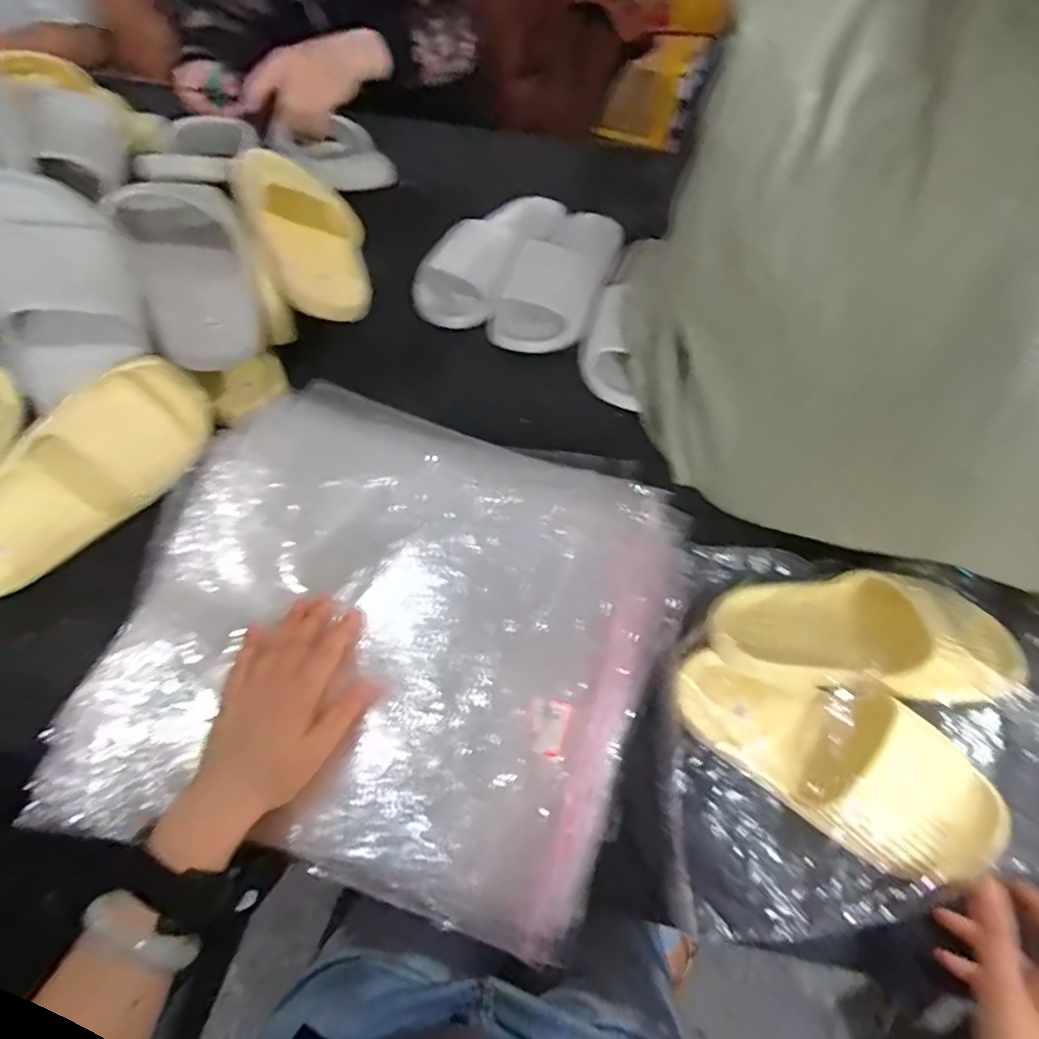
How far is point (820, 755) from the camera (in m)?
0.397
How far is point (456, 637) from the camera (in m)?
0.435
